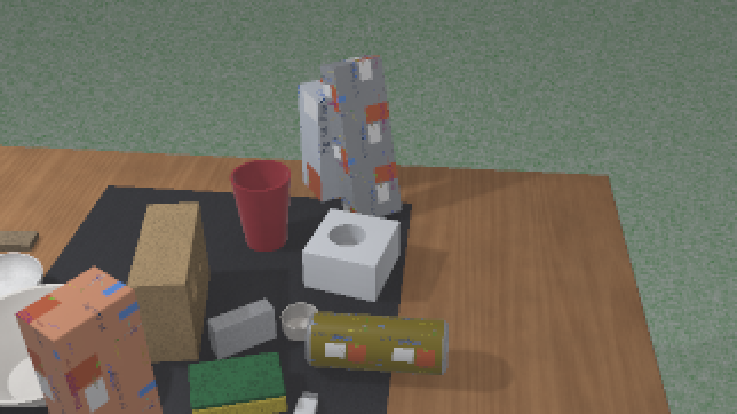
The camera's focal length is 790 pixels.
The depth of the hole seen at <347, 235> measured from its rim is 0.03 meters.
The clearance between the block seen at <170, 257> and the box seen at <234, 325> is 0.01 meters.
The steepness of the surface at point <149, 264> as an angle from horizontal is 0°.
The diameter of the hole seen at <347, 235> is 0.04 meters.
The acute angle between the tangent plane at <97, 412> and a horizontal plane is 90°.
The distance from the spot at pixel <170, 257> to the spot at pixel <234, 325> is 0.09 meters.
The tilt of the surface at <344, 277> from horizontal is 90°.
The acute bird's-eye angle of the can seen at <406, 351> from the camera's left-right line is 5°.
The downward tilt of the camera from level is 34°.
